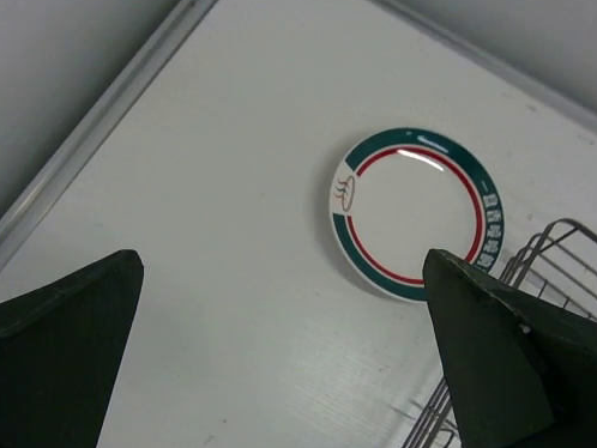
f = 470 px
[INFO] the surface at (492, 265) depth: 497 millimeters.
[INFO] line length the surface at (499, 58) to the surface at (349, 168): 293 millimeters.
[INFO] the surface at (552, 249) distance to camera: 550 millimeters.
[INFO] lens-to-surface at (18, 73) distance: 469 millimeters.
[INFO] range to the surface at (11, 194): 538 millimeters.
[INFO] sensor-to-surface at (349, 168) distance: 508 millimeters.
